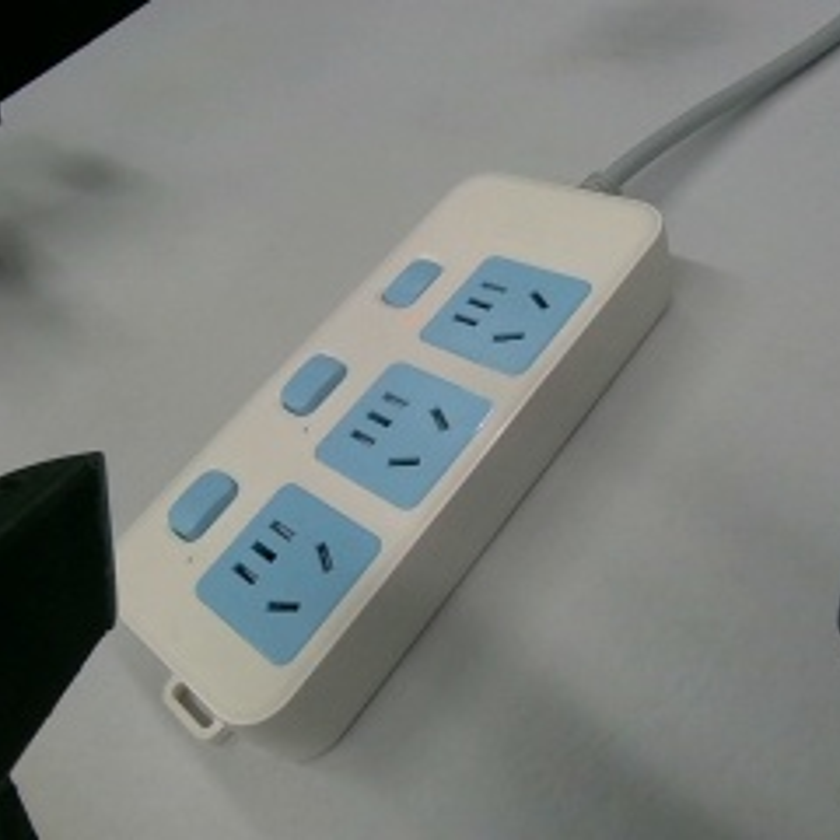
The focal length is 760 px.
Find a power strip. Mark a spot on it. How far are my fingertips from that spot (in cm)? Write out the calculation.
Where the fingertips would meet: at (458, 464), depth ≈ 11.2 cm
Power strip: at (302, 547), depth ≈ 17.1 cm
Ahead = object depth − fingertip depth = 17.1 − 11.2 = 5.9 cm
Right of the fingertips ≈ -3.0 cm
Down from the fingertips ≈ 2.2 cm
Distance = √(ahead² + right² + down²) = √(5.9² + (-3.0)² + 2.2²) = 7.0 cm
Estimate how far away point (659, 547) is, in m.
0.174
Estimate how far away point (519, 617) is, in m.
0.176
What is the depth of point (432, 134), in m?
0.315
